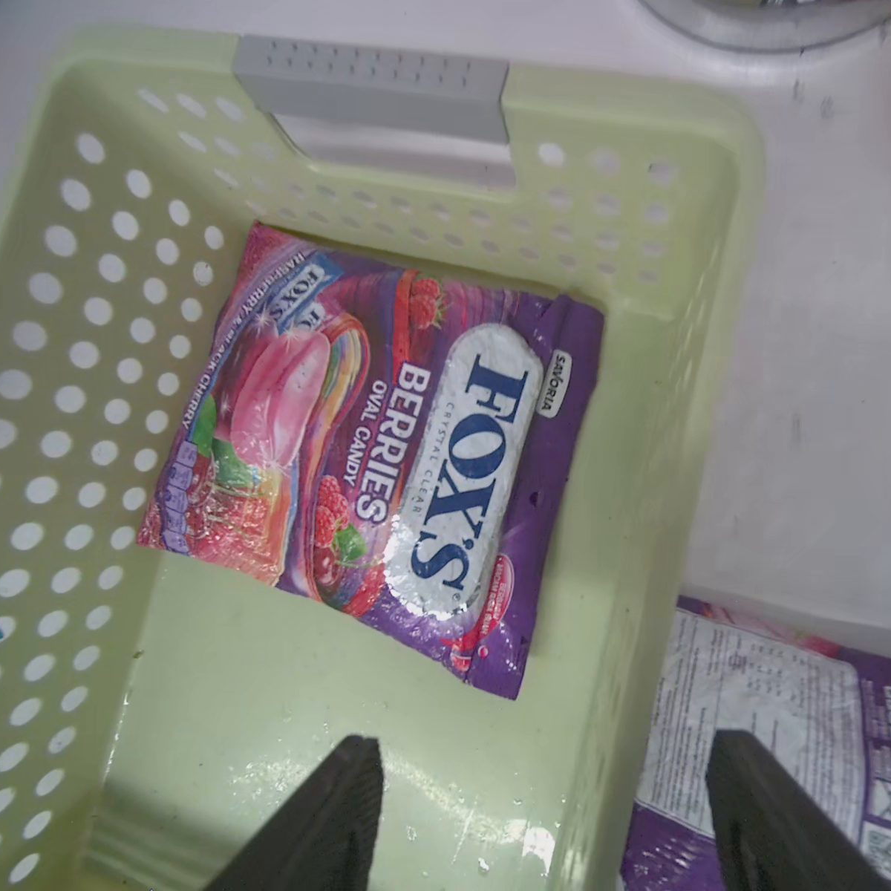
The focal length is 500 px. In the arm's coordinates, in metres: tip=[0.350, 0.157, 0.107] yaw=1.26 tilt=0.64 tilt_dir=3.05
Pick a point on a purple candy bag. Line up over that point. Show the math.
Purple candy bag: pixel (382, 462)
Going straight down, the gripper lands at: (570, 653)
Offset right in the picture ≈ -0.067 m
Offset up in the picture ≈ 0.064 m
Picture right, in the arm's axes = (cos(yaw), sin(yaw)) = (cos(1.26), sin(1.26)) = (0.306, 0.952)
Picture up, in the arm's axes = (-sin(yaw), cos(yaw)) = (-0.952, 0.306)
Move = offset right * picture right + offset up * picture up = -0.067 * (0.306, 0.952) + 0.064 * (-0.952, 0.306) = (-0.081, -0.044) m
Target = tip + move = (0.350, 0.157) + (-0.081, -0.044) = (0.269, 0.113) m
Distance to move = sqrt((-0.081)^2 + (-0.044)^2) = 0.092 m
Lined up before moving (within 0.02 m)? 0.092 >= 0.02, so no
